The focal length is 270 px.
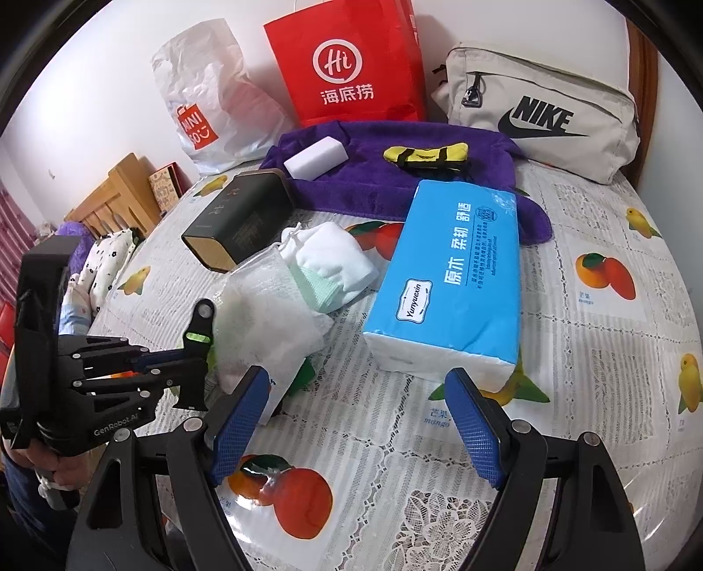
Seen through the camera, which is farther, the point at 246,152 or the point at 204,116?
the point at 246,152

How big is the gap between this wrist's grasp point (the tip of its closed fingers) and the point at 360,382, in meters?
0.060

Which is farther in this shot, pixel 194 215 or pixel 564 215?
pixel 194 215

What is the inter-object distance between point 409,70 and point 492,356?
41.4 cm

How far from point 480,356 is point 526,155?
364 millimetres

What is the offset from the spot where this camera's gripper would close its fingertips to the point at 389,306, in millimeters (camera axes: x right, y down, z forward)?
(17, -32, 23)

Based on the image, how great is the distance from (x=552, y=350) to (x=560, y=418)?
2.09 inches

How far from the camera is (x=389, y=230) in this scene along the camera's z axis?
10.65 inches

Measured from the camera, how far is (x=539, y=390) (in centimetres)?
15.1

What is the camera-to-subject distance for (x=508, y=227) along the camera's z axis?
165 mm

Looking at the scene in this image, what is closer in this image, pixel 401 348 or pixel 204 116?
pixel 401 348

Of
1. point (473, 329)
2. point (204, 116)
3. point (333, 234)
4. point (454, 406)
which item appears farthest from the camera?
point (204, 116)

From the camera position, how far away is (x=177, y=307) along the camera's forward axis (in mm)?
273

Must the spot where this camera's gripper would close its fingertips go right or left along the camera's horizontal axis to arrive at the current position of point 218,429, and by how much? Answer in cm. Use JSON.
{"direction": "left", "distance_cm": 4.4}

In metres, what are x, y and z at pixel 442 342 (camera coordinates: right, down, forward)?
(0.044, 0.023, 0.133)

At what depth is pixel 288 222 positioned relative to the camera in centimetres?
31.4

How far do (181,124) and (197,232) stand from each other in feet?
1.156

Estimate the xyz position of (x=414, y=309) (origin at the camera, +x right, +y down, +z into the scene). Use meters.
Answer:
(0.032, 0.006, 0.146)

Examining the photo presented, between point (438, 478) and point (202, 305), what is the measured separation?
211mm

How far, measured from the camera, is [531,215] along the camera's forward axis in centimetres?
21.7

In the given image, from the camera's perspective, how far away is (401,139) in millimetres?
380

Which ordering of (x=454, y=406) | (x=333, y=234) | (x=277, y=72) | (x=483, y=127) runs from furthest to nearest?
(x=277, y=72) → (x=483, y=127) → (x=333, y=234) → (x=454, y=406)

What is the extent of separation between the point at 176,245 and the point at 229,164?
212 millimetres

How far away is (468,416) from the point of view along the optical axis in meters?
0.087

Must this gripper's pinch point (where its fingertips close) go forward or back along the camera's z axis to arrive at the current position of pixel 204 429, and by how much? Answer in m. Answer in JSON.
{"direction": "back", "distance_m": 0.061}

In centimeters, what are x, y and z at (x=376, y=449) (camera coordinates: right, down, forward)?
(1.3, 9.8, 15.6)

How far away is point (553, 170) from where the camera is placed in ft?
0.955
